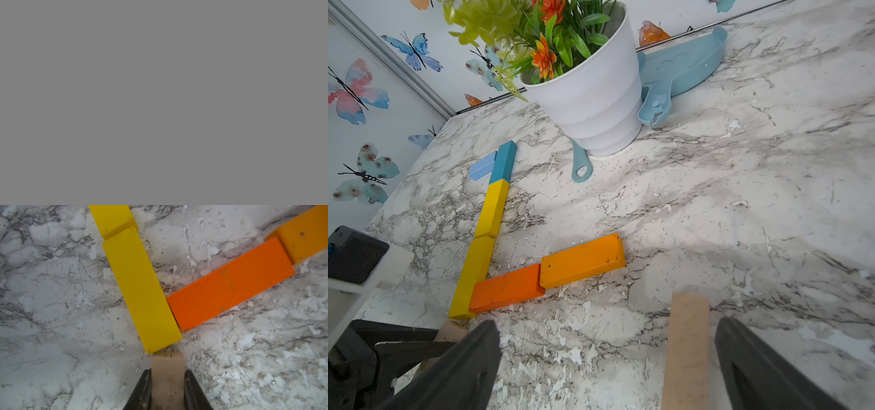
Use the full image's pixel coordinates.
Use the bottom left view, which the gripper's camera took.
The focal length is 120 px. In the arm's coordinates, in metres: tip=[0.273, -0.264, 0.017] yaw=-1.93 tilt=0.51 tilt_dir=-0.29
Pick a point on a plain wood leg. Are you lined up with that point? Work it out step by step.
Plain wood leg: pixel (167, 360)
Going straight down, the gripper lands at: (165, 374)
Error right in the picture ≈ 0.002 m
Error up in the picture ≈ 0.014 m
Picture right, in the arm's axes = (cos(yaw), sin(yaw)) = (cos(-1.93), sin(-1.93)) = (-0.352, -0.936)
Picture up, in the arm's axes = (-sin(yaw), cos(yaw)) = (0.936, -0.352)
Move = error right × picture right + error up × picture up = 0.002 × (-0.352, -0.936) + 0.014 × (0.936, -0.352) = (0.012, -0.007) m
New position = tip + move = (0.273, -0.264) + (0.012, -0.007) = (0.285, -0.271) m
Distance to move = √(0.012² + (-0.007)²) = 0.014 m
Lined up (within 0.02 m)? 0.014 < 0.02, so yes
